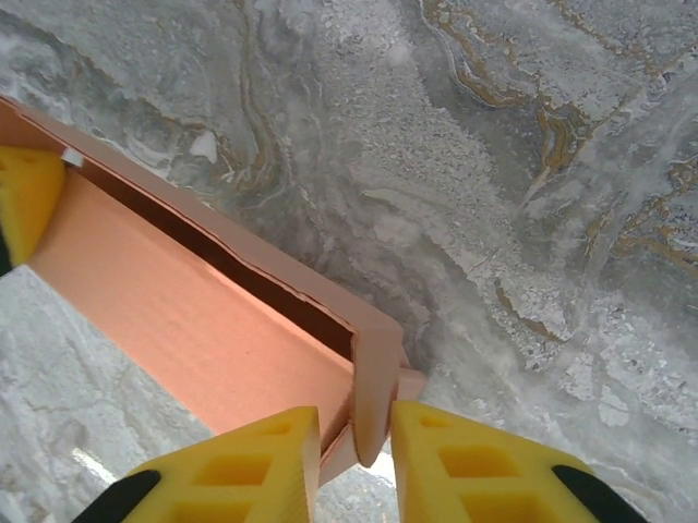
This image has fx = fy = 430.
### With the point at (x=603, y=287) as zero, what's the depth of the point at (x=55, y=47) (cm)? Round it.
About 13 centimeters

### How far away does the point at (x=273, y=434) sit from the point where this was shot (cm)? Round it.
About 8 centimeters

### Please compare the point at (x=224, y=207) and the point at (x=630, y=477) and say which is nearer to the camera.
The point at (x=630, y=477)

### Work out how far the point at (x=630, y=477) is from the point at (x=224, y=207). Give it in cm. Round it.
About 24 centimeters

### Which of the point at (x=531, y=155) and the point at (x=321, y=236) is at the greater distance from the camera?
The point at (x=321, y=236)

### How far does the point at (x=321, y=236) sit from the point at (x=603, y=287) (cm)? Round it.
About 14 centimeters

### What's the straight distance from the point at (x=531, y=155) over to the point at (x=55, y=47) (cm)? Round it.
About 35 centimeters

